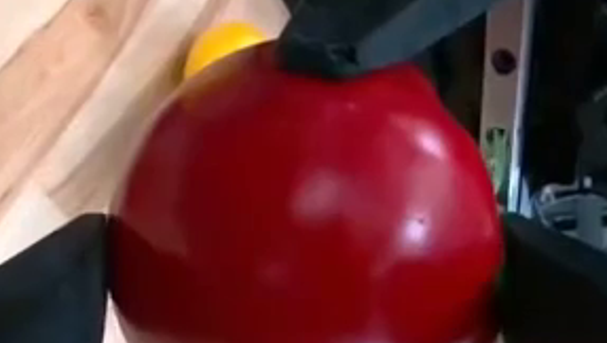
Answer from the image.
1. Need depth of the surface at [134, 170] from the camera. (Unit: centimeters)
10.0
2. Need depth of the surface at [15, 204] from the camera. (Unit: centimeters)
29.3
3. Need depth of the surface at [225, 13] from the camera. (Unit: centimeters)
46.3
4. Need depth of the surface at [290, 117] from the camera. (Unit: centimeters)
9.2
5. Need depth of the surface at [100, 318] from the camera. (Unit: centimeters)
9.7
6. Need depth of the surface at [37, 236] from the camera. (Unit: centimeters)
30.0
